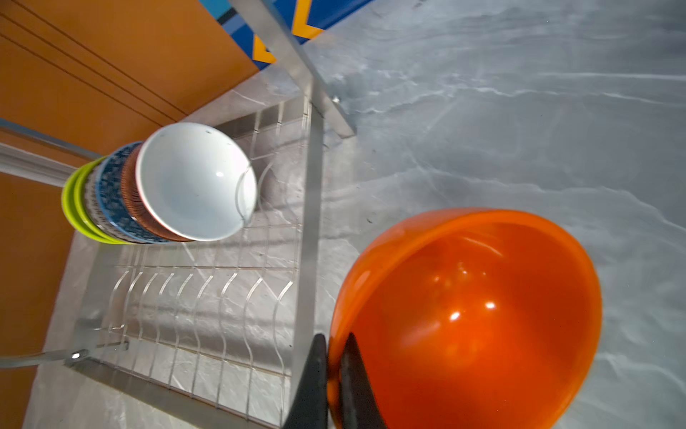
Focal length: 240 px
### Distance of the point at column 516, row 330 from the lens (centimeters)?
I'd estimate 11.8 centimeters.

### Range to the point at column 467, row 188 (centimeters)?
Its depth is about 21.8 centimeters.

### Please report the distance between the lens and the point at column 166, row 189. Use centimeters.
23.7 centimeters from the camera.

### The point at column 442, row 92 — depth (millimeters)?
Close to 254 millimeters.

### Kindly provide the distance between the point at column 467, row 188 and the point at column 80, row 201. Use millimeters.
Roughly 422 millimeters in a straight line.

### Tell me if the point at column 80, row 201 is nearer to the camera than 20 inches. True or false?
True.

